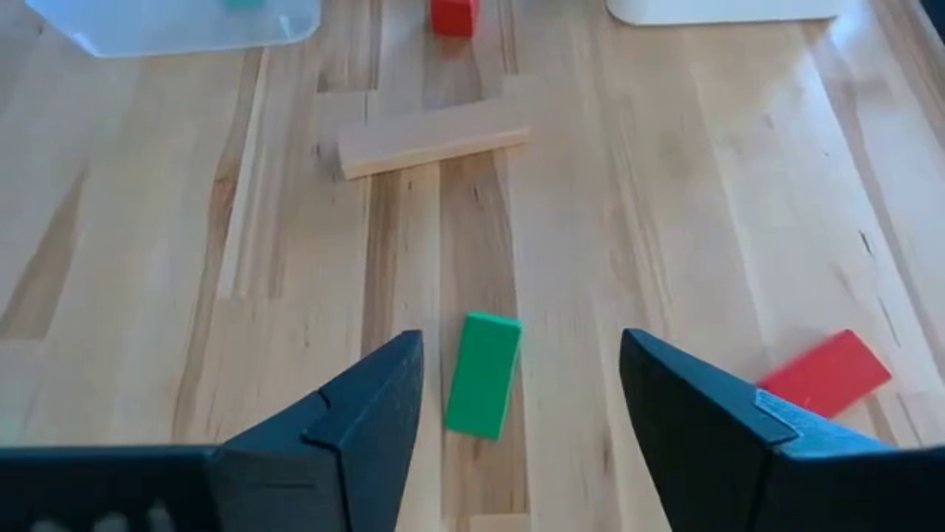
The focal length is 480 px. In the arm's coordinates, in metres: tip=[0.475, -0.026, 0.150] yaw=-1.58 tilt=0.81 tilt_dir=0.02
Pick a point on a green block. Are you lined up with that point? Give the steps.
Green block: pixel (480, 393)
Going straight down, the gripper lands at: (512, 432)
Error right in the image ≈ -0.016 m
Error up in the image ≈ 0.018 m
Image right, in the arm's axes = (cos(yaw), sin(yaw)) = (cos(-1.58), sin(-1.58)) = (-0.009, -1.000)
Image up, in the arm's axes = (-sin(yaw), cos(yaw)) = (1.000, -0.009)
Move = error right × image right + error up × image up = -0.016 × (-0.009, -1.000) + 0.018 × (1.000, -0.009) = (0.018, 0.016) m
Target = tip + move = (0.475, -0.026) + (0.018, 0.016) = (0.493, -0.010) m
Distance to move = √(0.018² + 0.016²) = 0.024 m
Lined up (within 0.02 m)? 0.024 ≥ 0.02, so no
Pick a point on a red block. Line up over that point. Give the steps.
Red block: pixel (834, 376)
Going straight down, the gripper lands at: (512, 432)
Error right in the image ≈ 0.167 m
Error up in the image ≈ 0.026 m
Image right, in the arm's axes = (cos(yaw), sin(yaw)) = (cos(-1.58), sin(-1.58)) = (-0.009, -1.000)
Image up, in the arm's axes = (-sin(yaw), cos(yaw)) = (1.000, -0.009)
Move = error right × image right + error up × image up = 0.167 × (-0.009, -1.000) + 0.026 × (1.000, -0.009) = (0.024, -0.167) m
Target = tip + move = (0.475, -0.026) + (0.024, -0.167) = (0.499, -0.193) m
Distance to move = √(0.024² + (-0.167)²) = 0.169 m
Already lined up (within 0.02 m)? 0.169 ≥ 0.02, so no
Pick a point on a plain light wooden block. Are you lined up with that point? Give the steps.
Plain light wooden block: pixel (402, 142)
Going straight down, the gripper lands at: (512, 432)
Error right in the image ≈ -0.067 m
Error up in the image ≈ 0.174 m
Image right, in the arm's axes = (cos(yaw), sin(yaw)) = (cos(-1.58), sin(-1.58)) = (-0.009, -1.000)
Image up, in the arm's axes = (-sin(yaw), cos(yaw)) = (1.000, -0.009)
Move = error right × image right + error up × image up = -0.067 × (-0.009, -1.000) + 0.174 × (1.000, -0.009) = (0.175, 0.065) m
Target = tip + move = (0.475, -0.026) + (0.175, 0.065) = (0.650, 0.039) m
Distance to move = √(0.175² + 0.065²) = 0.187 m
Lined up (within 0.02 m)? 0.187 ≥ 0.02, so no
